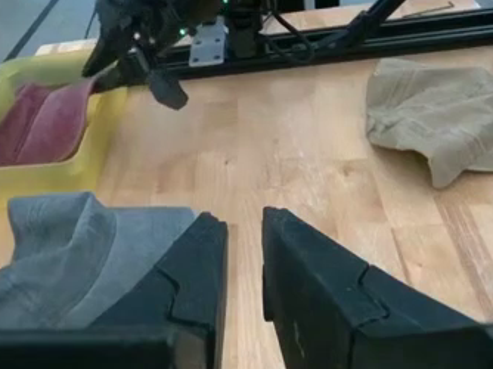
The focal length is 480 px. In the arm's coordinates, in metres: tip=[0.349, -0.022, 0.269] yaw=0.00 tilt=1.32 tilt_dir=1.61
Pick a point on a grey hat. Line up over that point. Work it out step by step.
Grey hat: at (90, 245)
Going straight down, the gripper lands: below the picture
Error right in the picture ≈ -0.132 m
Error up in the picture ≈ 0.200 m
Picture right, in the arm's axes = (cos(yaw), sin(yaw)) = (cos(0.00), sin(0.00)) = (1.000, 0.000)
Picture up, in the arm's axes = (-sin(yaw), cos(yaw)) = (0.000, 1.000)
Move = error right * picture right + error up * picture up = -0.132 * (1.000, 0.000) + 0.200 * (0.000, 1.000) = (-0.132, 0.200) m
Goal = tip + move = (0.349, -0.022) + (-0.132, 0.200) = (0.217, 0.178) m
Length of the move = sqrt((-0.132)^2 + 0.200^2) = 0.240 m
Lined up already (within 0.02 m)? 0.240 >= 0.02, so no
